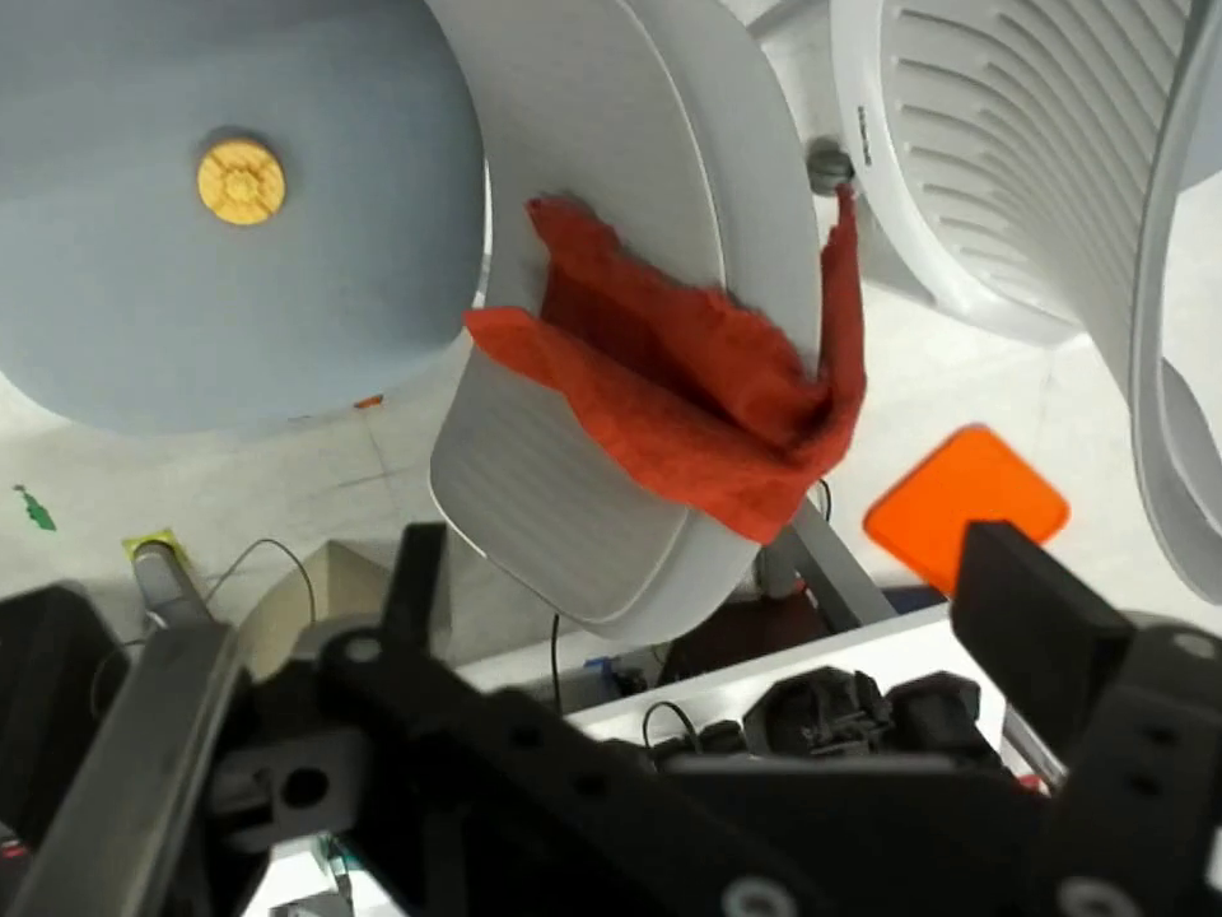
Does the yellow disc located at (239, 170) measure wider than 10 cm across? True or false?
False.

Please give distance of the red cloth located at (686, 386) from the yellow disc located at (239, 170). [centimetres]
Best guess: 47.4 cm.

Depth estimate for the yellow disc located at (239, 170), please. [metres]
The camera is 0.805 m from the yellow disc located at (239, 170).

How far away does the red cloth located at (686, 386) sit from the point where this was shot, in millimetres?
Its depth is about 553 mm.

